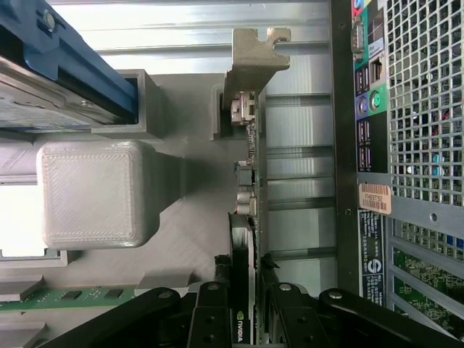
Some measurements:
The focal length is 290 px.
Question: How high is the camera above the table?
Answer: about 0.219 m

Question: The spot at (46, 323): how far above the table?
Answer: about 0.000 m

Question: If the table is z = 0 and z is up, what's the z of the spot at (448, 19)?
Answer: about 0.105 m

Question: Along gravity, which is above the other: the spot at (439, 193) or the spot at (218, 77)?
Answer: the spot at (439, 193)

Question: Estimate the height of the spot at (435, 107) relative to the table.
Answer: about 0.096 m

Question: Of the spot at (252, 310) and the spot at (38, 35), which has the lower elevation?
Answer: the spot at (252, 310)

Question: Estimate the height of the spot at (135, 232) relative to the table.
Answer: about 0.142 m

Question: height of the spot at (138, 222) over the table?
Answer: about 0.141 m

